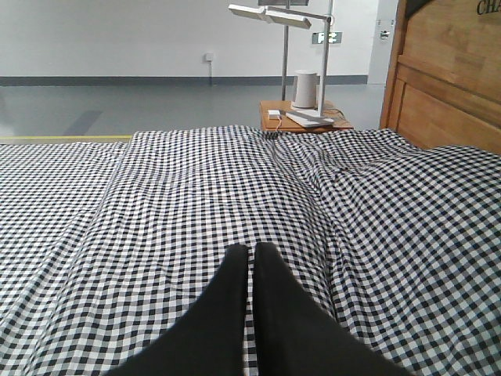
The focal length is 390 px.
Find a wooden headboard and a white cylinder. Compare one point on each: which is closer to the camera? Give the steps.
Wooden headboard: pixel (442, 95), depth ≈ 120.3 cm
White cylinder: pixel (305, 80), depth ≈ 187.9 cm
Compare the depths: 120.3 < 187.9
Closer: wooden headboard
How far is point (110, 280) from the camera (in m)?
0.682
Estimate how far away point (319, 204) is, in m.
0.990
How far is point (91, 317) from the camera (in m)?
0.602
